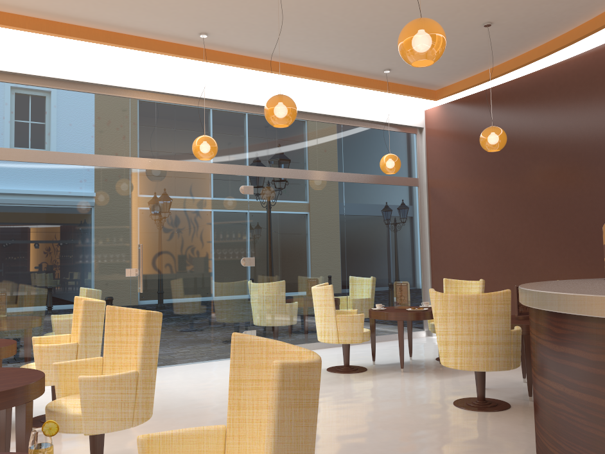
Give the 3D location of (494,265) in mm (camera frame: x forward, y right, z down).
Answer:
(8408, 2811, 565)

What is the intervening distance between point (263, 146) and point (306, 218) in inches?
47.9

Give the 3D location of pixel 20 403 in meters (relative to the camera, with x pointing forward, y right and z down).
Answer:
(2.92, -1.45, 0.91)

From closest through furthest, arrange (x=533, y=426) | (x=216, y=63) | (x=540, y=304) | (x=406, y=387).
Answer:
(x=540, y=304) < (x=533, y=426) < (x=406, y=387) < (x=216, y=63)

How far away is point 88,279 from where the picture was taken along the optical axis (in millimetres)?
6742

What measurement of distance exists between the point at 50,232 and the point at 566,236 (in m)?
6.35

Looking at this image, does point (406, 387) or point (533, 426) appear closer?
point (533, 426)

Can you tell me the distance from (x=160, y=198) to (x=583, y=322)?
556 cm

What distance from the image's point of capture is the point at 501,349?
4.72 meters

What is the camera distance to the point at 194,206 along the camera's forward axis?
24.6 feet

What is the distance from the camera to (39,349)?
4483mm

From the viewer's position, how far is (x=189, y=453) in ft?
6.87

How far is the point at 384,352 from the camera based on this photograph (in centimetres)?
798

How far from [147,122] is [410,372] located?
445cm

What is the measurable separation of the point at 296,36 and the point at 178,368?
4311mm

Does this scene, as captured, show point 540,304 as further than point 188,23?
No

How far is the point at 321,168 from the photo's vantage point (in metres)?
8.61

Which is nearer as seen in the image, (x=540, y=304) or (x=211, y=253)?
(x=540, y=304)

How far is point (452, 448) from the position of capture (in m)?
3.89

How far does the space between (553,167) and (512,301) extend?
1955 mm

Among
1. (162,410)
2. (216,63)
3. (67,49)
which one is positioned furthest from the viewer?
(216,63)

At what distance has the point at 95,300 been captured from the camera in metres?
4.73

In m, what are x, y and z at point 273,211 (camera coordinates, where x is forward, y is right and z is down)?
(8.12, -0.42, -0.22)
